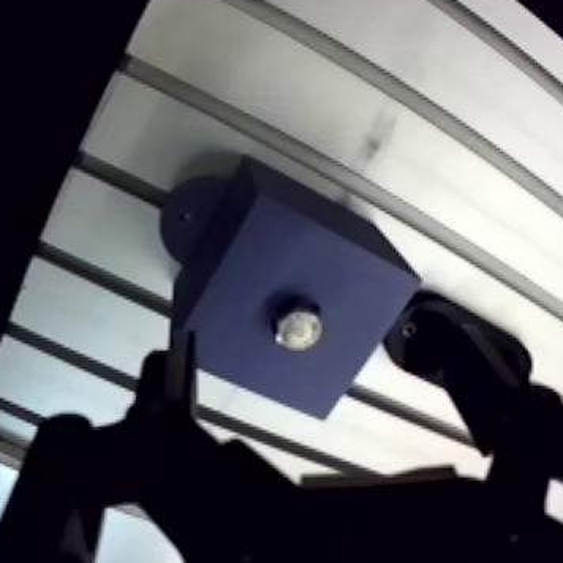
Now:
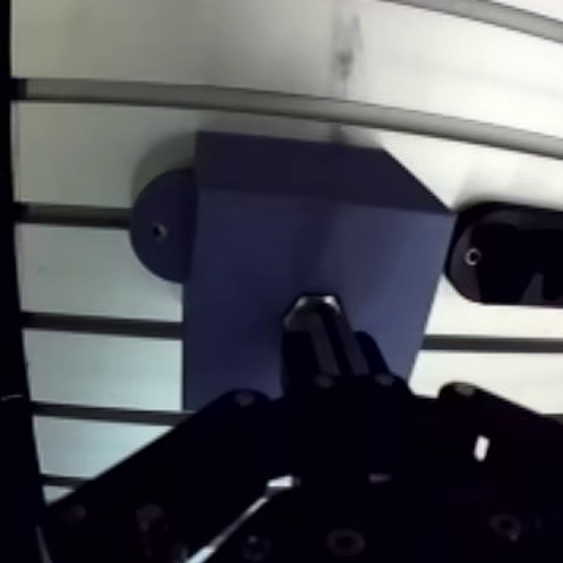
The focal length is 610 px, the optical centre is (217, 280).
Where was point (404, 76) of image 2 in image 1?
[410, 175]
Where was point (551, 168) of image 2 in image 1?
[491, 285]
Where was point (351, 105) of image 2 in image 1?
[365, 181]
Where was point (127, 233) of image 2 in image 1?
[159, 210]
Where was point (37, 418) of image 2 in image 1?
[6, 338]
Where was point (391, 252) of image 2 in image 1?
[368, 290]
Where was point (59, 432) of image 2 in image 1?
[20, 357]
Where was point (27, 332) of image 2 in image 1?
[35, 259]
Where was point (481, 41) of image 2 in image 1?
[476, 171]
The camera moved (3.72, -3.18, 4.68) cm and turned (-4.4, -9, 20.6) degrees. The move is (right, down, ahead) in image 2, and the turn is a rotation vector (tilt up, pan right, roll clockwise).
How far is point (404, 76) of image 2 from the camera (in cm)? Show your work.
In image 1: (410, 175)
Lens distortion: too large to triangulate
Estimated depth ≈ 21.4 cm
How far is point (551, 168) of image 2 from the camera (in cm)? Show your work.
In image 1: (491, 285)
Lens distortion: too large to triangulate
Estimated depth ≈ 23.2 cm
